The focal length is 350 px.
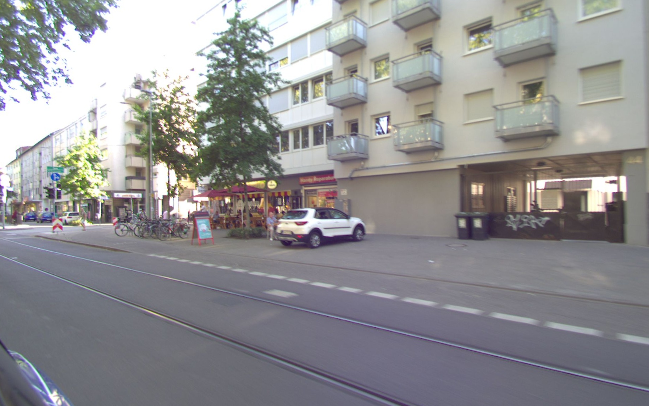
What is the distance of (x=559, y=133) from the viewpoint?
40.5 feet

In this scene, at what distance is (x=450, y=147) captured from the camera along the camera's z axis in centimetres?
1498

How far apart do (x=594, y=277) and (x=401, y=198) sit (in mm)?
9844

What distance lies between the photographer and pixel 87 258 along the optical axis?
1181 cm

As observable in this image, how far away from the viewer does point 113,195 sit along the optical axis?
40777 millimetres

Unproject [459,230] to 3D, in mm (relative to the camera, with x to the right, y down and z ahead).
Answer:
(5410, 1076, 14168)

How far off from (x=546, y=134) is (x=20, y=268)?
16998 millimetres

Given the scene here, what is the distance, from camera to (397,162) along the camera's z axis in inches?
657

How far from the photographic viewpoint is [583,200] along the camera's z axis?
12289 millimetres

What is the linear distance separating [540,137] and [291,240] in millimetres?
9649

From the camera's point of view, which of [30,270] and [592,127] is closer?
[30,270]

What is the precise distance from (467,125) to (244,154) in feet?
32.6

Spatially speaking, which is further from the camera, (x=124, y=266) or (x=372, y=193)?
(x=372, y=193)

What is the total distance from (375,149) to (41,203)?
79.6 meters

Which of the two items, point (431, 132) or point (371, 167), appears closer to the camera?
point (431, 132)

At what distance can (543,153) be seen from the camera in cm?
1271

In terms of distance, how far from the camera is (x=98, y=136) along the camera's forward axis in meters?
46.3

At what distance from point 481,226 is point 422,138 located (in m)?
4.11

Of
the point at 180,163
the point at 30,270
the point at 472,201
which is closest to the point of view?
the point at 30,270

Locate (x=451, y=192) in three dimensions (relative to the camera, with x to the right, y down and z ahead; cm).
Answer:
(545, -43, 1518)

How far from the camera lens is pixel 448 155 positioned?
1503cm

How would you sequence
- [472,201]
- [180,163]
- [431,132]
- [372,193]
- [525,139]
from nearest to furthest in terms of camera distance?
[525,139] < [431,132] < [472,201] < [372,193] < [180,163]

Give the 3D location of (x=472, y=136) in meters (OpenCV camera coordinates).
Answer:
(6.00, -2.64, 14.38)
